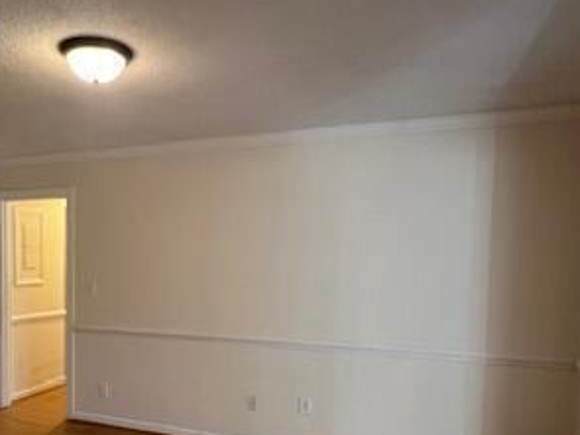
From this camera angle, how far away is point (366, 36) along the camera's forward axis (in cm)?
254

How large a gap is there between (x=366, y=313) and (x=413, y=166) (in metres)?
1.06

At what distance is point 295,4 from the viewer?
221 cm

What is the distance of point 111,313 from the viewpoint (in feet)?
14.3

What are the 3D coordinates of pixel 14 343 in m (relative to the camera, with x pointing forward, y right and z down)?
(4.78, -2.80, 1.26)

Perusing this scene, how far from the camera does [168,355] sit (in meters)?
4.21

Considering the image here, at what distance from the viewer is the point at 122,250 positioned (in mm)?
4377

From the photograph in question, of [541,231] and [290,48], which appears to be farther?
[541,231]

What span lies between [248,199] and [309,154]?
1.84 feet

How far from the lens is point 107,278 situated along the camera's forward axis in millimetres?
4400

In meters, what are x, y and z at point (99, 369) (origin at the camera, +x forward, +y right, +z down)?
(4.34, -1.72, 1.36)

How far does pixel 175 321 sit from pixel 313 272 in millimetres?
1226

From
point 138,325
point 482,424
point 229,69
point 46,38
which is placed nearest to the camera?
point 46,38

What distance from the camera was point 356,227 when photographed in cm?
395

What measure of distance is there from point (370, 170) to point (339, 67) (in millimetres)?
1202

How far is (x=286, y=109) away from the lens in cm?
358

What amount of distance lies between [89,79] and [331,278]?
222 centimetres

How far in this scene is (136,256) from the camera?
14.3 ft

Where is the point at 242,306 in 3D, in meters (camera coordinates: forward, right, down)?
(4.10, -0.39, 0.71)

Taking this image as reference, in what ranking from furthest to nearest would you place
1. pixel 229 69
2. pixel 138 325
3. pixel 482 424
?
pixel 138 325, pixel 482 424, pixel 229 69

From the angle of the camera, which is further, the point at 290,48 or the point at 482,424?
the point at 482,424

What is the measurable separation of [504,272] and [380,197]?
3.07ft
